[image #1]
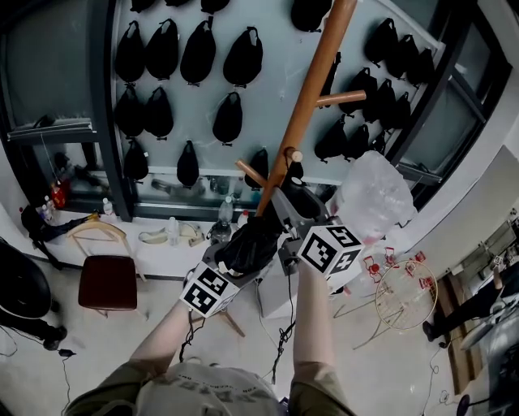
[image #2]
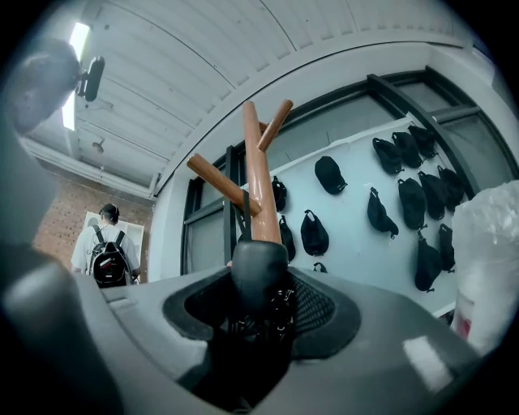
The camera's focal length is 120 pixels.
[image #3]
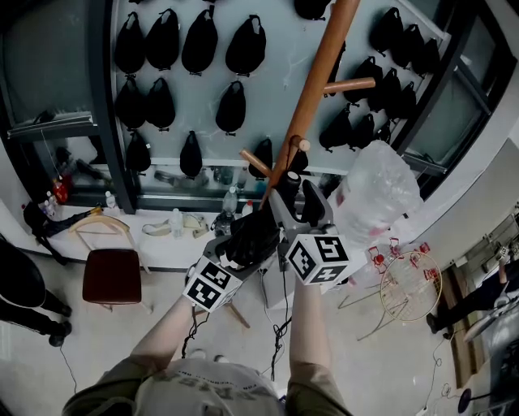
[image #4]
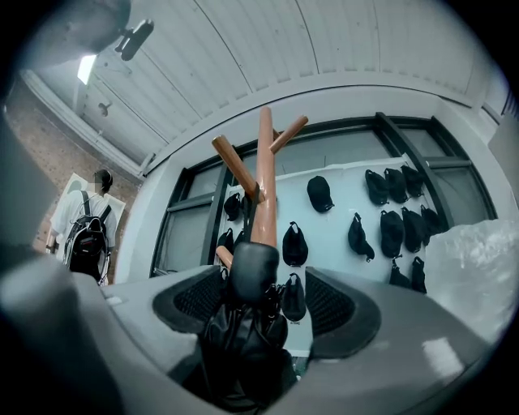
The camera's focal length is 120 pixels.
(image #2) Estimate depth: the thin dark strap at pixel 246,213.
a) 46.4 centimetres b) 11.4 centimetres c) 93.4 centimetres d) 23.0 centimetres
b

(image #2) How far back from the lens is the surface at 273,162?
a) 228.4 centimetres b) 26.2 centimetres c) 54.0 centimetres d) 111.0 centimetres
d

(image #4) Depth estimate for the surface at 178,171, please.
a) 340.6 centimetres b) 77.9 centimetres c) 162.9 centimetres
c

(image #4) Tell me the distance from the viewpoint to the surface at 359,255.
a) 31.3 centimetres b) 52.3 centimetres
b

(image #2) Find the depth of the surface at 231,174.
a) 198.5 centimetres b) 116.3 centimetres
b

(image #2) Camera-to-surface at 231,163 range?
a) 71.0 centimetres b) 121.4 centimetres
b

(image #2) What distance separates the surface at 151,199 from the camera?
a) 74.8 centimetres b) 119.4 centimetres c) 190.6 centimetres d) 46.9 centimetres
c

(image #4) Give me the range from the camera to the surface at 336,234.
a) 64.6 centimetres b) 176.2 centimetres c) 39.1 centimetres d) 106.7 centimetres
a

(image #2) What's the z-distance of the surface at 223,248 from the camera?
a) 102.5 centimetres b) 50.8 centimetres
a

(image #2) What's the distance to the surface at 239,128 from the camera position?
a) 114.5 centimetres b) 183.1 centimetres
a

